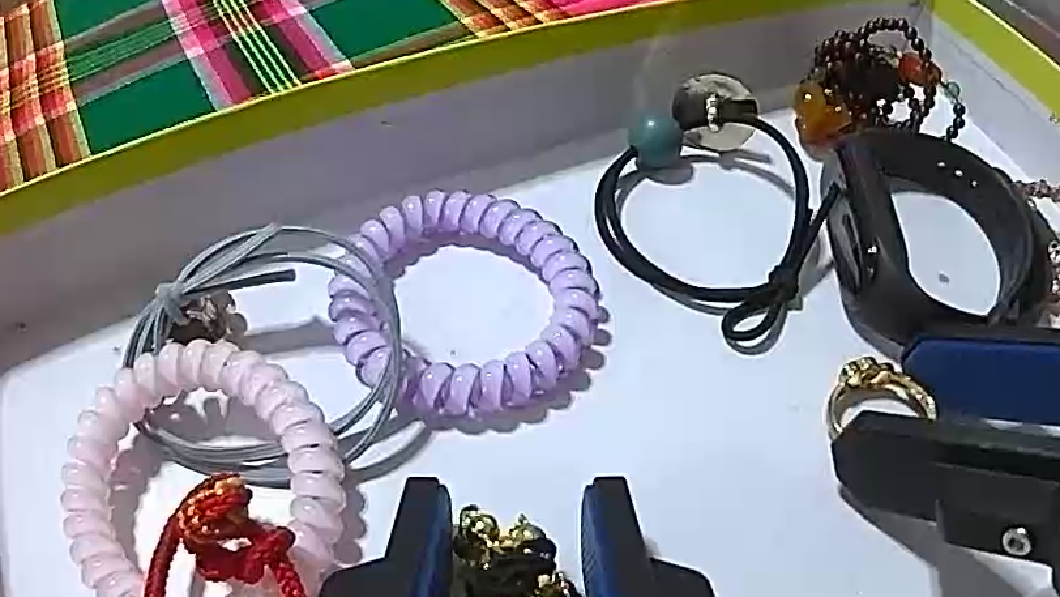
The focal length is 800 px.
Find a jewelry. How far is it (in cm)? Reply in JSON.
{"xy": [405, 231], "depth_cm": 16.5}
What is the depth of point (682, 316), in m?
0.161
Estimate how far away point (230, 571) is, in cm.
11.1
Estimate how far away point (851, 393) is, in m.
0.147
